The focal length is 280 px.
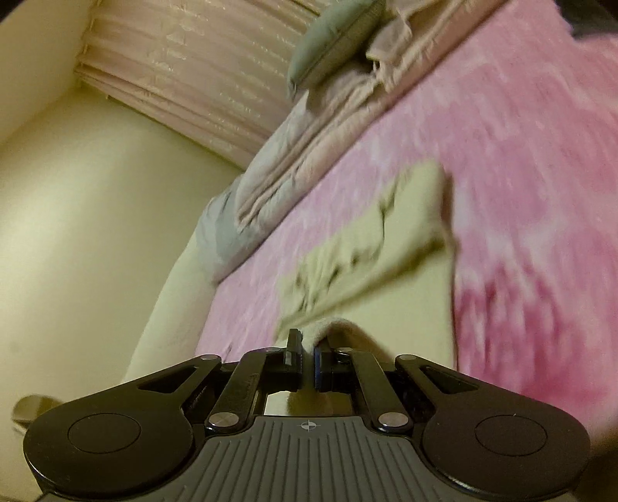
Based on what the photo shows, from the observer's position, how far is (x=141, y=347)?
1273 mm

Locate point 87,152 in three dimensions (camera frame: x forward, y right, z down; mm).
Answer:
(1598, -1627, -881)

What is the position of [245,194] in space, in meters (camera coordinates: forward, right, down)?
(1.033, -0.209, -0.279)

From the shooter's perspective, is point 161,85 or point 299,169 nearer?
point 299,169

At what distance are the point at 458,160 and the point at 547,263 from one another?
225mm

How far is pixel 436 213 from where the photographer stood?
335 millimetres

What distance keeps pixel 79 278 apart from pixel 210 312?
0.83 m

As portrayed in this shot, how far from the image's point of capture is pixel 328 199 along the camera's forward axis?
0.73 meters

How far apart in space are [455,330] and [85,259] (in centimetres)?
181.0

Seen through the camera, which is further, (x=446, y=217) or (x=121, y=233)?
(x=121, y=233)

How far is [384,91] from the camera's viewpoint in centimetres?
59.9

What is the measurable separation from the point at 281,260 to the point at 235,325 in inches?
11.90

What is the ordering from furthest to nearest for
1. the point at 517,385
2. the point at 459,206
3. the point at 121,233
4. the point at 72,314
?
the point at 121,233 > the point at 72,314 > the point at 459,206 > the point at 517,385

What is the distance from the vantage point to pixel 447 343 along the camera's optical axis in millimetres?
260

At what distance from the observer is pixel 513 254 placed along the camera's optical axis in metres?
0.24

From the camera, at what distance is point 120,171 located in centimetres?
170.8

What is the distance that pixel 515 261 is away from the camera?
23.4cm

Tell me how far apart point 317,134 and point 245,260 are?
0.65m

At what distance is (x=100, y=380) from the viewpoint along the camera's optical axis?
3.738 feet

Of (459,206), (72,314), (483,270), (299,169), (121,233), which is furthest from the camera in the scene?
(121,233)

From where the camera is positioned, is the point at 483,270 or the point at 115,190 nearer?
the point at 483,270

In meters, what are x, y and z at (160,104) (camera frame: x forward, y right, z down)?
(1.838, -1.144, -1.323)

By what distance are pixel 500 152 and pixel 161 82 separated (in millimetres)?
2344
